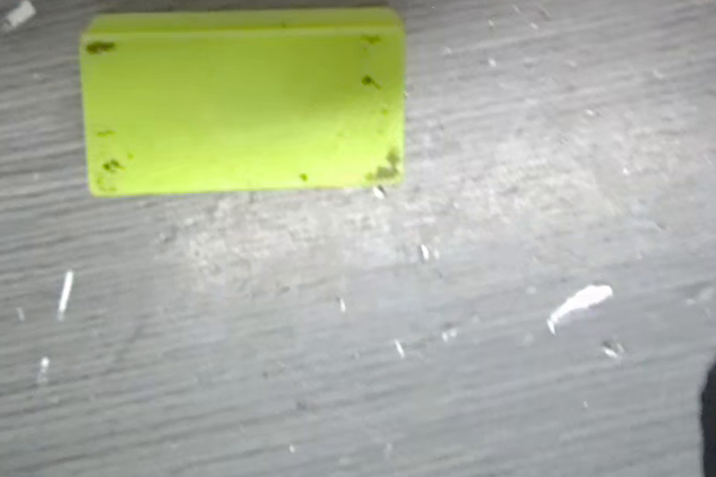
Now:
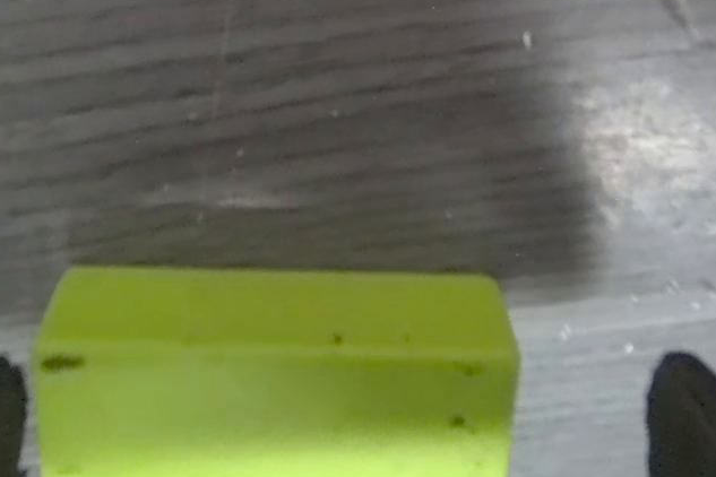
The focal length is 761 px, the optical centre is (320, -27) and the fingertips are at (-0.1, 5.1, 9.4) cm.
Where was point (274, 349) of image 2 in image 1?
[243, 33]
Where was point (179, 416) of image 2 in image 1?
[180, 91]
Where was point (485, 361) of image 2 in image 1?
[383, 33]
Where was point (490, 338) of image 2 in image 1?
[384, 25]
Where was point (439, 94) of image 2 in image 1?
out of view
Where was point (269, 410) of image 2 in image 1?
[241, 82]
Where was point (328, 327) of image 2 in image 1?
[276, 25]
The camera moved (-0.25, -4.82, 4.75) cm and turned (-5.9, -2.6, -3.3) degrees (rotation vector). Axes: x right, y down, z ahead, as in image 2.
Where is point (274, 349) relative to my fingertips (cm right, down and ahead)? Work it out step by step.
Match in image 1: (243, 33)
Lens distortion: small
With the camera's turn undone = (243, 33) rotated by (5.9, 2.6, 3.3) degrees = (277, -49)
Parallax in y = -49 - 349 = -398 px
Pixels from centre = -49 - (-27) = -22 px
Depth = (focal length * move down - pixels from centre * move ahead) / parallax = (761 * (-4.82) - (-22) * 4.75) / (-398) = (-3668.02 - (-104.5)) / (-398) = -3563.52 / (-398) = 9.0 cm
Right of the camera ~ -0.5 cm
Down from the camera ~ 4.2 cm
Offset = (right, down, depth) - fingertips = (-0.5, 4.2, 9.0) - (-0.1, 5.1, 9.4) = (-0.4, -0.9, -0.4) cm
Between the fingers? maybe
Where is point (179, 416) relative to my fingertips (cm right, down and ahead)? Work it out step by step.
Match in image 1: (180, 91)
Lens distortion: small
With the camera's turn undone = (180, 91) rotated by (5.9, 2.6, 3.3) degrees = (212, 4)
Parallax in y = 4 - 416 = -412 px
Pixels from centre = 4 - (-27) = 31 px
Depth = (focal length * move down - pixels from centre * move ahead) / parallax = (761 * (-4.82) - 31 * 4.75) / (-412) = (-3668.02 - 147.25) / (-412) = -3815.27 / (-412) = 9.3 cm
Right of the camera ~ -1.7 cm
Down from the camera ~ 5.1 cm
Offset = (right, down, depth) - fingertips = (-1.7, 5.1, 9.3) - (-0.1, 5.1, 9.4) = (-1.6, 0.0, -0.1) cm
Between the fingers? yes
